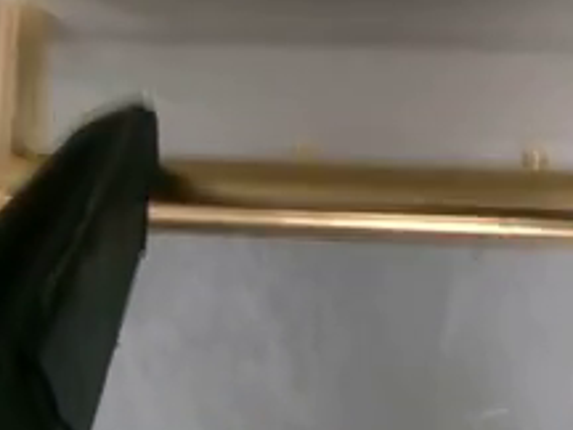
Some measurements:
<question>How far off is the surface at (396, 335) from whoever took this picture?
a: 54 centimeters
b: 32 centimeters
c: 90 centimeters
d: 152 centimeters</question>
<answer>a</answer>
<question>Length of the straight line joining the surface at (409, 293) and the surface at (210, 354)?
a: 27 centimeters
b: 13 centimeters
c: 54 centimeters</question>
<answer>b</answer>
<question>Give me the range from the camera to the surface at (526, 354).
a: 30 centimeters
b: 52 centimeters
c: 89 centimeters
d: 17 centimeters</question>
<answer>b</answer>
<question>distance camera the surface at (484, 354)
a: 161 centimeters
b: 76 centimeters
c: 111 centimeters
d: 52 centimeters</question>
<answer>d</answer>
